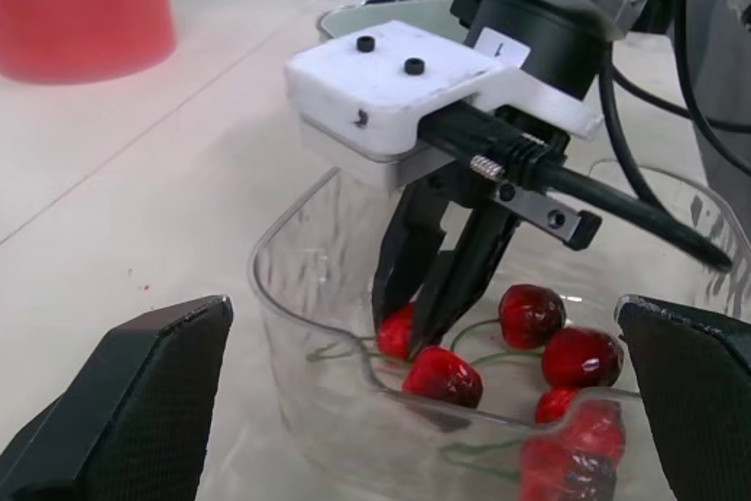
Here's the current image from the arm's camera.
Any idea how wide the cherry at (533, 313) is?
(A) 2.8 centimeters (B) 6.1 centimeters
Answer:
(A)
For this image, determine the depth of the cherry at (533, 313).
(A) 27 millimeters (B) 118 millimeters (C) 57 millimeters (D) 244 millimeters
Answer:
(D)
